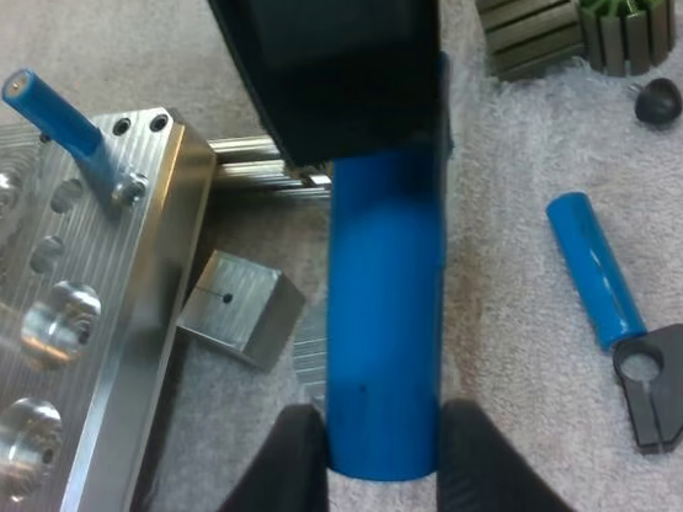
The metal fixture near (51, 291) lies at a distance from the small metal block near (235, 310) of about 8.3 cm.
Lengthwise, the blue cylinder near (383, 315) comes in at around 4.3 cm.
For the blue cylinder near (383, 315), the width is 1.5 cm.
